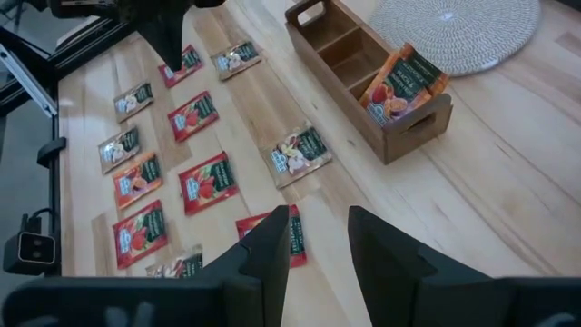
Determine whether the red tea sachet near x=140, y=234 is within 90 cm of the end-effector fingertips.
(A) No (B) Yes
B
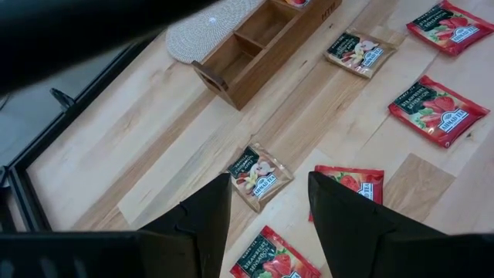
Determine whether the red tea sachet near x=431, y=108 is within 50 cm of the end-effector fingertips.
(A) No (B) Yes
B
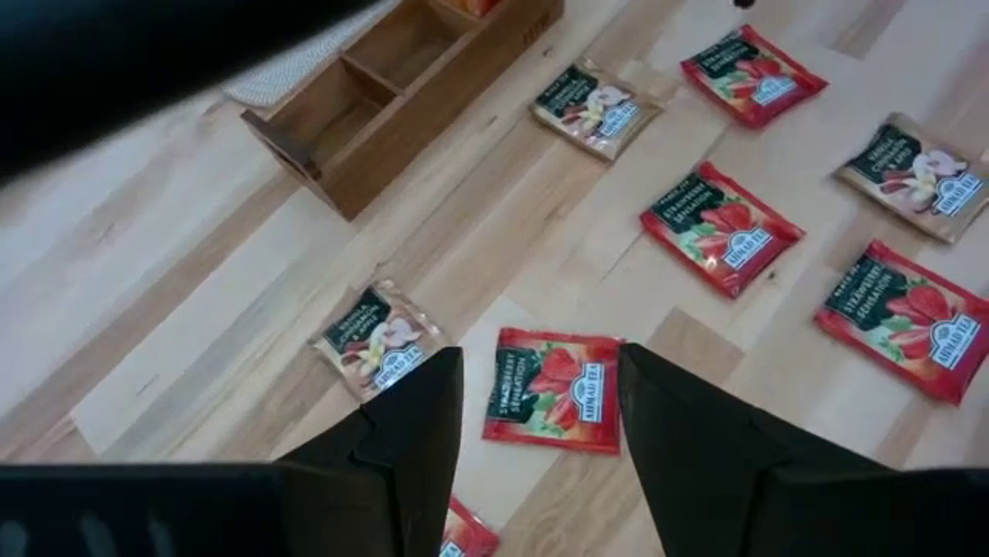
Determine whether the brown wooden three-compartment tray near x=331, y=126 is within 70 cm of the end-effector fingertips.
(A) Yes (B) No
A
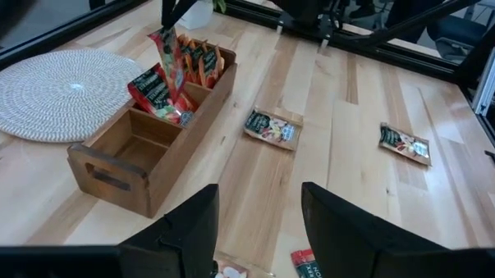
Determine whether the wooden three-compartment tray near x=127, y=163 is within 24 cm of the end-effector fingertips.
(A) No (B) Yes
B
